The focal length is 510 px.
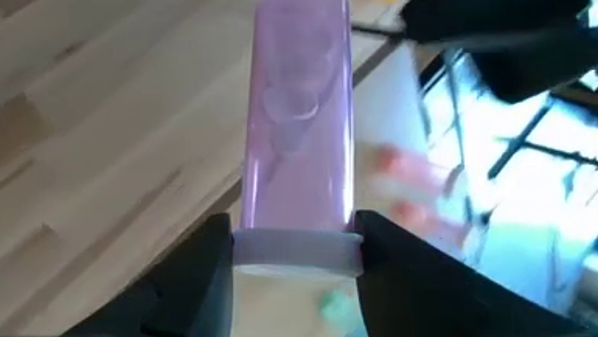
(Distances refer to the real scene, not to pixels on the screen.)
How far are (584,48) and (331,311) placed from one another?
26.2 centimetres

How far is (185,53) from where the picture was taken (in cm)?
40.8

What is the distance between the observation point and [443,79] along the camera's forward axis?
69.3cm

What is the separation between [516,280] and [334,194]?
4.109 meters

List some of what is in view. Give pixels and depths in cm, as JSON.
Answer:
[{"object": "pink bottle", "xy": [302, 131], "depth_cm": 11.0}]

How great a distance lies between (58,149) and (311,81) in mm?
300

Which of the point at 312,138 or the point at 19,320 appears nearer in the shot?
the point at 312,138

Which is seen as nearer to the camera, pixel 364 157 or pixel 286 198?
pixel 286 198

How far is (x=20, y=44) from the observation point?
1.029ft

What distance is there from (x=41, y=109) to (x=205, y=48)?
146 mm

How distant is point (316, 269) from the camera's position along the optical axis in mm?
94

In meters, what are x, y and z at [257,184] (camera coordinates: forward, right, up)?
(0.108, -0.009, -0.003)

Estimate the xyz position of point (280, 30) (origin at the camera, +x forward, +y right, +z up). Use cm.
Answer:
(12.3, -0.5, 3.4)

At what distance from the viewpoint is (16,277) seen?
1.191 feet

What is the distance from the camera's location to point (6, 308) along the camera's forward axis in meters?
0.366

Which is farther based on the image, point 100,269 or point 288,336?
point 100,269

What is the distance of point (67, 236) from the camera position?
0.383 m

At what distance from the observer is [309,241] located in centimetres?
9.5
